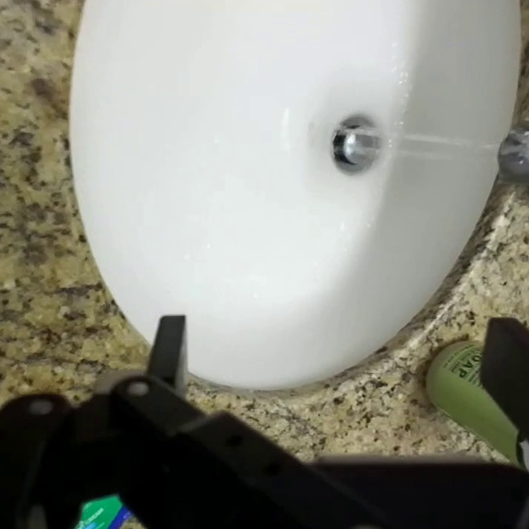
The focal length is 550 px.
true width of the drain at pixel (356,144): 5.6 centimetres
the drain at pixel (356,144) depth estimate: 55.7 centimetres
